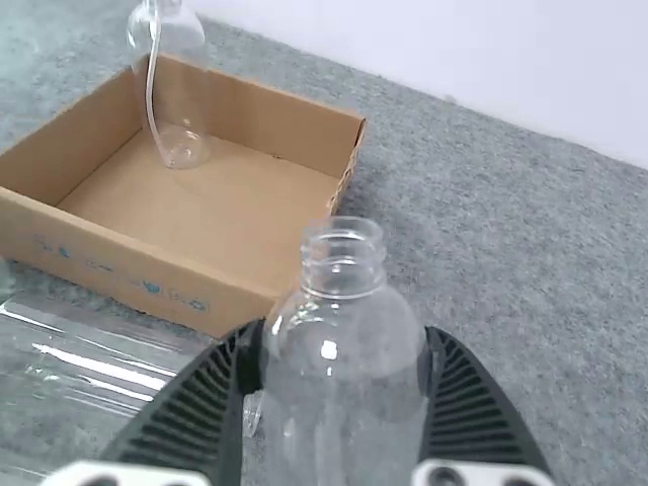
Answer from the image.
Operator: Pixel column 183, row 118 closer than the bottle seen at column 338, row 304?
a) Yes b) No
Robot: b
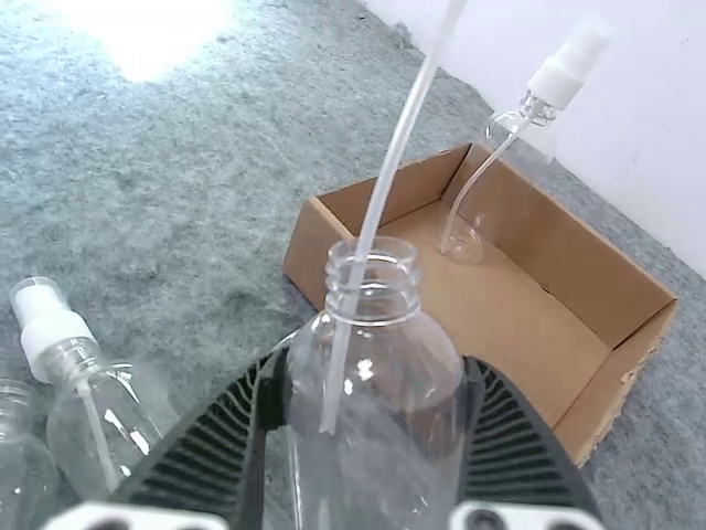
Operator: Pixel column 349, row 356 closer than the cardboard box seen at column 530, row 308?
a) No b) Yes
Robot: b
